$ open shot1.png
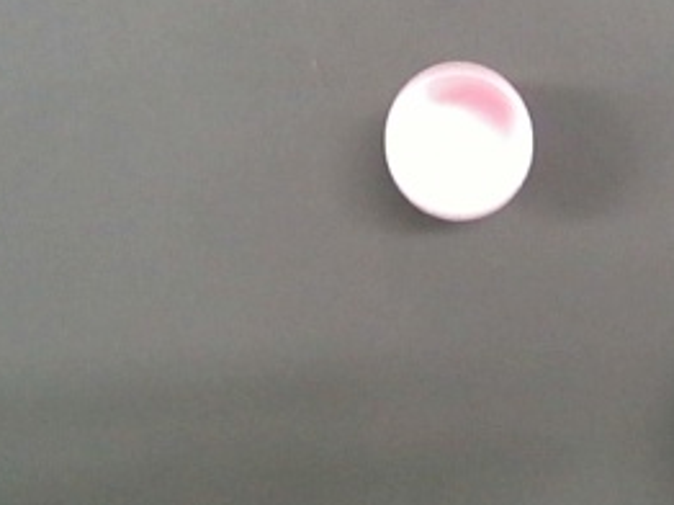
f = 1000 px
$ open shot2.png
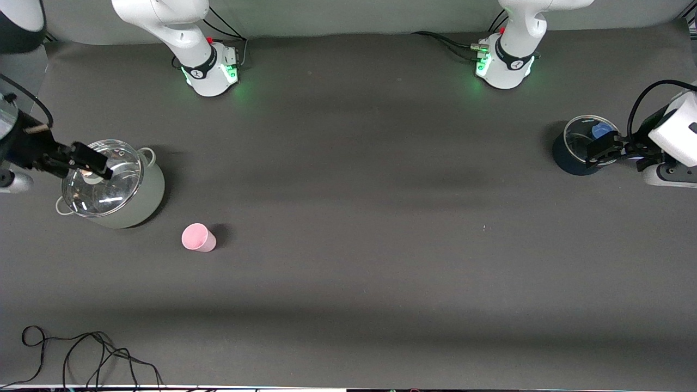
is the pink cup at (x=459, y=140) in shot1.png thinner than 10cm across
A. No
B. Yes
B. Yes
